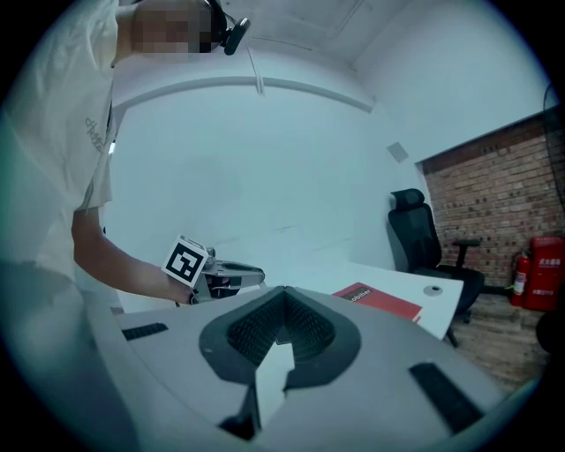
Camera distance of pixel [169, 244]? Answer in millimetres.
around 501mm
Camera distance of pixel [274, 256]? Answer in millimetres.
around 632mm
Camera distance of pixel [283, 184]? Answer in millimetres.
around 680mm
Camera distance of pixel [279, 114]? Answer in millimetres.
around 720mm
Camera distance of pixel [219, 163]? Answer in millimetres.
around 596mm
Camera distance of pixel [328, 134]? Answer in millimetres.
around 812mm
